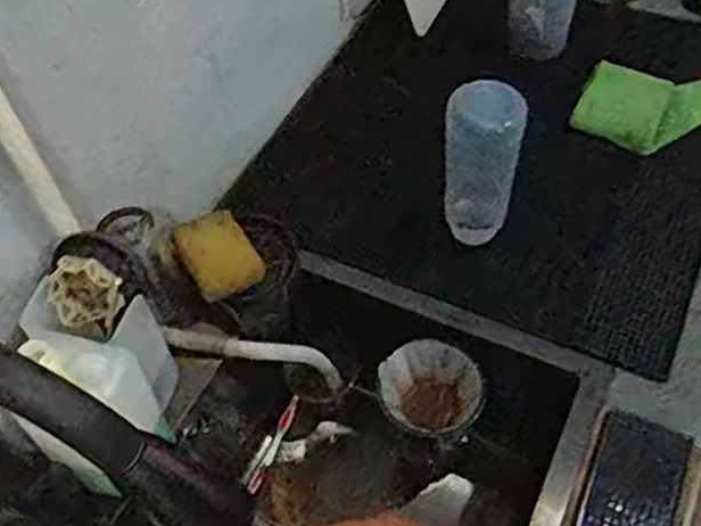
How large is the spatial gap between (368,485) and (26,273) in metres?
0.53

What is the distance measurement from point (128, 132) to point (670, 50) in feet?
2.88

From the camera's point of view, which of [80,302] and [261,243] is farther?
[261,243]

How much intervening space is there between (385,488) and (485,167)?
1.476 feet

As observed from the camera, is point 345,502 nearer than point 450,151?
No

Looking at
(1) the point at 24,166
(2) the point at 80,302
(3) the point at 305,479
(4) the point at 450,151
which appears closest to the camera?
(1) the point at 24,166

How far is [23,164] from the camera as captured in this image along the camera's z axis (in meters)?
0.63

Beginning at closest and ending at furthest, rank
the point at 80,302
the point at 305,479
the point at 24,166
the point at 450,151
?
the point at 24,166 < the point at 80,302 < the point at 450,151 < the point at 305,479

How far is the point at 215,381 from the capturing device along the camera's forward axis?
0.96 meters

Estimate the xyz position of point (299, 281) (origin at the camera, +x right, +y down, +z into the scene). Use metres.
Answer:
(-0.060, 0.022, 0.902)

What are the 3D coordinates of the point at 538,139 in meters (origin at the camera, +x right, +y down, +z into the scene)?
(0.256, -0.168, 1.044)

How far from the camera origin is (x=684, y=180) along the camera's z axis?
1.04 metres

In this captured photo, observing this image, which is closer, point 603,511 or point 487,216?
point 603,511

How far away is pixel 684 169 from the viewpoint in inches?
40.74

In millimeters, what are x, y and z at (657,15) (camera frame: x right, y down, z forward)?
(480, -387, 1200)

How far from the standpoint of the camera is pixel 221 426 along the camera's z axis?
0.95m

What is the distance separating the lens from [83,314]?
0.69 meters

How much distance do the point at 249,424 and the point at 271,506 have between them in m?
0.10

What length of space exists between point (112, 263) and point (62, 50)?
191mm

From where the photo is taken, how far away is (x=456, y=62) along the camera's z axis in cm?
121.3

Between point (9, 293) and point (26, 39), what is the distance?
0.22 metres

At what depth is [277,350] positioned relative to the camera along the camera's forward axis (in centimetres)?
85.9

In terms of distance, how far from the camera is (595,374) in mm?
821
